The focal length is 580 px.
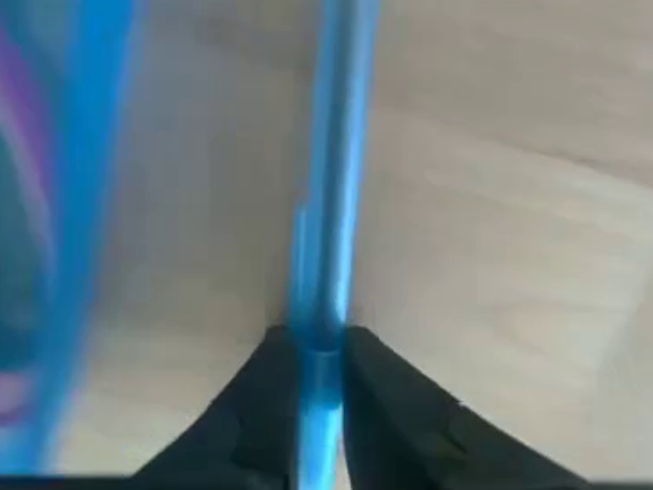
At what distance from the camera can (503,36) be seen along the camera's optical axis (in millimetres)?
82

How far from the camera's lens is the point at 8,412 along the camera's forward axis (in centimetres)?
8.5

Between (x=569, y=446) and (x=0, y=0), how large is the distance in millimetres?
114

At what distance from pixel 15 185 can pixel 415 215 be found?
5.8 centimetres

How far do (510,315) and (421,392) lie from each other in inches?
1.14

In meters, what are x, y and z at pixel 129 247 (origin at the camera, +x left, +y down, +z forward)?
(0.029, 0.000, 0.084)

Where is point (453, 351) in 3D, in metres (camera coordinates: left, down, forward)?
(-0.020, 0.017, 0.098)

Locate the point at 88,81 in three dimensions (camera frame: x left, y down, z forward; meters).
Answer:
(0.032, -0.022, 0.075)

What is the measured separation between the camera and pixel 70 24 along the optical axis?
7.2 centimetres

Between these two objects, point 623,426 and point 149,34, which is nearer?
point 149,34

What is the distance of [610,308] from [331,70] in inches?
2.34

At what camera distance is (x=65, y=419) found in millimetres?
92

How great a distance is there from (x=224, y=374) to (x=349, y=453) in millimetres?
26

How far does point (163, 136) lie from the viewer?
8.0 cm

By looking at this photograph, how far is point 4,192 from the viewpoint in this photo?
78 mm

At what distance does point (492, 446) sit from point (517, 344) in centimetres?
3.9

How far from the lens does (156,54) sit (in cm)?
7.6

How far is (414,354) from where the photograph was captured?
0.319 feet

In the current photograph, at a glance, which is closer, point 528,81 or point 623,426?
point 528,81

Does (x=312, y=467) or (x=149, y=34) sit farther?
(x=312, y=467)

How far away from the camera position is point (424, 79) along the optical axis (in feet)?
0.272
